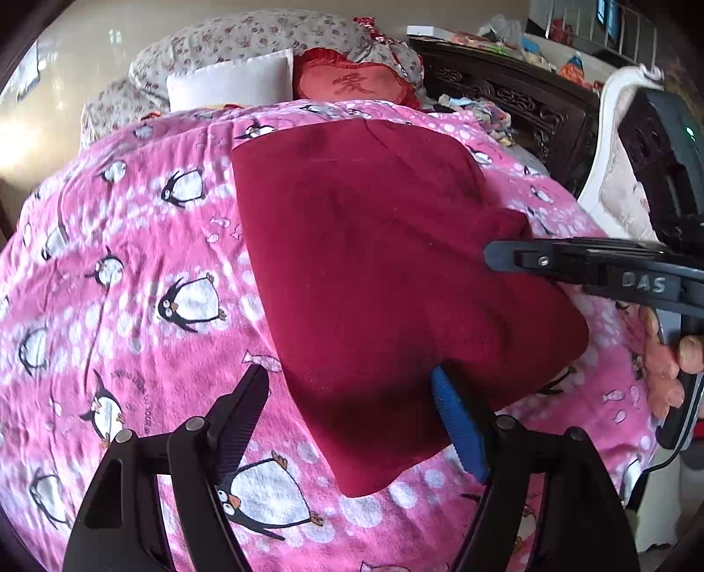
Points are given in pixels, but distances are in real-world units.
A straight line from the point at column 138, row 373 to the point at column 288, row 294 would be 0.121 m long.
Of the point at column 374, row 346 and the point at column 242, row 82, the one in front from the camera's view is the point at column 374, row 346.
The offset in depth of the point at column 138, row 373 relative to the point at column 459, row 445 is 0.058 m.
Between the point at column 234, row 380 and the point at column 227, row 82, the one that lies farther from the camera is the point at column 227, row 82.
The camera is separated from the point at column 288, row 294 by 0.135 m.
